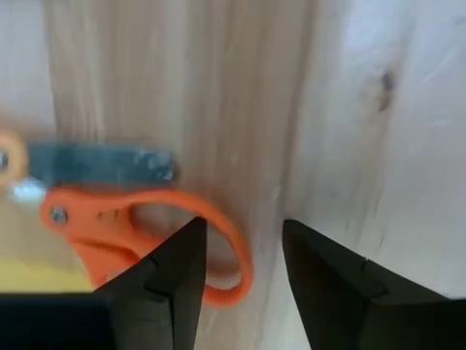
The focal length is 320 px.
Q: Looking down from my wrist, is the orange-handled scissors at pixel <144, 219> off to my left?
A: yep
